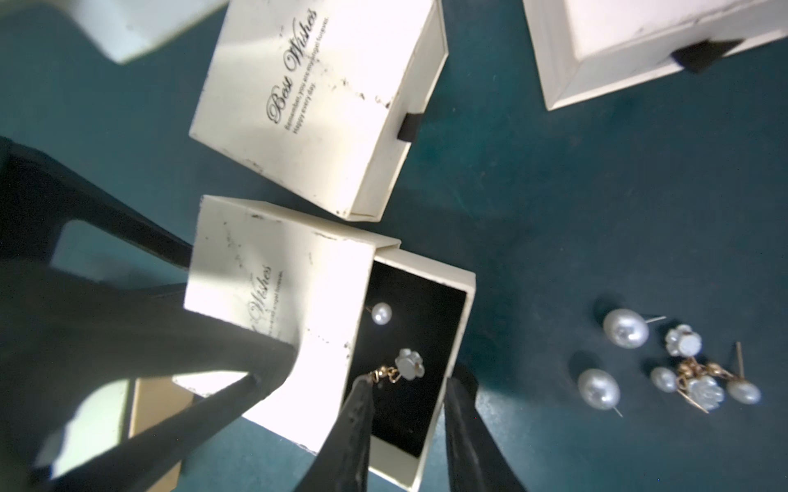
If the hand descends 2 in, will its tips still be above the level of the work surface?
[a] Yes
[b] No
[b]
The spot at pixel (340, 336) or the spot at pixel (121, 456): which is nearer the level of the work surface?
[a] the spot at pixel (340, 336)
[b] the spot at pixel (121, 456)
[a]
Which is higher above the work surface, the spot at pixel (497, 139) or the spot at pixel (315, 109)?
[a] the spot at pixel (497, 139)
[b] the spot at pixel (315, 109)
[b]
